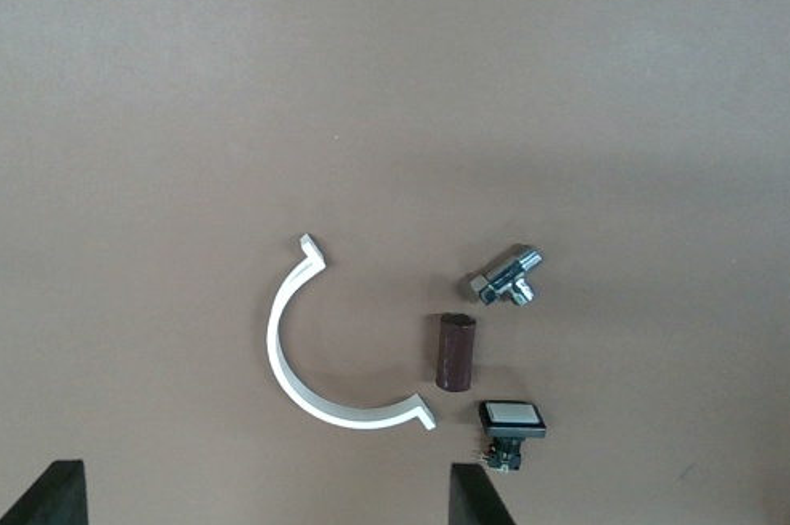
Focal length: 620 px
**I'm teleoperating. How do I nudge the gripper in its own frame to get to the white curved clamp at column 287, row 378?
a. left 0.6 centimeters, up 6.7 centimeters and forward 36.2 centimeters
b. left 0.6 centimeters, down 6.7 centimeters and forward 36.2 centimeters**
b

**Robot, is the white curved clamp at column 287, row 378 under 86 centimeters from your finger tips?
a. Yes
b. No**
a

